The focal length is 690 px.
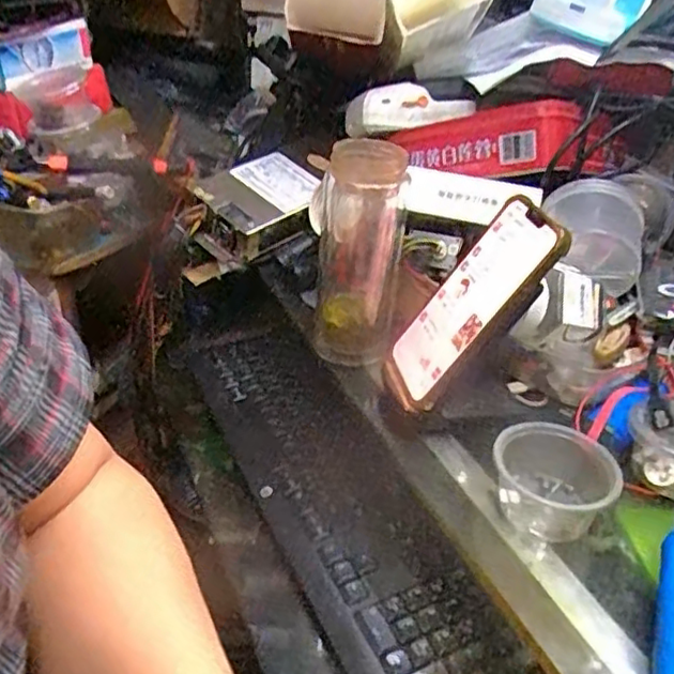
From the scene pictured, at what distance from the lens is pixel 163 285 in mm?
726

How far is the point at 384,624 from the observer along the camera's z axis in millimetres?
489

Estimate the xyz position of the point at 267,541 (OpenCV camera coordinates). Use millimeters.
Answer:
(-58, 171, 572)

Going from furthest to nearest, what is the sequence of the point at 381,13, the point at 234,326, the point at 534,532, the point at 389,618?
1. the point at 234,326
2. the point at 381,13
3. the point at 389,618
4. the point at 534,532

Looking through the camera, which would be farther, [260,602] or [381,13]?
[381,13]

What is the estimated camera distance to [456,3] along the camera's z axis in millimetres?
697

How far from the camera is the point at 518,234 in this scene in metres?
0.478

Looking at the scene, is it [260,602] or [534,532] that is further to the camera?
[260,602]

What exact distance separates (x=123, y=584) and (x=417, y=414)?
25.2cm

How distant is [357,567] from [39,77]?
0.615 m

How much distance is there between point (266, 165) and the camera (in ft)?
2.428

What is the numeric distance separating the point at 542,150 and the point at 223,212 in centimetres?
30.4

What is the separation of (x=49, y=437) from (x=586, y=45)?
1.812ft

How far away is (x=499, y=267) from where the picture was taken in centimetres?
47.9

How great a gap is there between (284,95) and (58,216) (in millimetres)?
285

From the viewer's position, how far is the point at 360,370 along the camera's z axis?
0.569 meters

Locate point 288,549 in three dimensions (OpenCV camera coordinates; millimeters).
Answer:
(-40, 173, 558)

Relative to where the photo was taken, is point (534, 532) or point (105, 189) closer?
point (534, 532)

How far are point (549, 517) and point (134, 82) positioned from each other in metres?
0.768

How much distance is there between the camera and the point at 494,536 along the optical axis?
0.437 meters

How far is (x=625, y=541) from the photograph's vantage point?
1.546 ft

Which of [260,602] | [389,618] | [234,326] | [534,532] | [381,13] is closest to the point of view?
[534,532]

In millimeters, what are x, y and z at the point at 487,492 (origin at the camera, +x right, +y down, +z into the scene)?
(100, 104, 458)
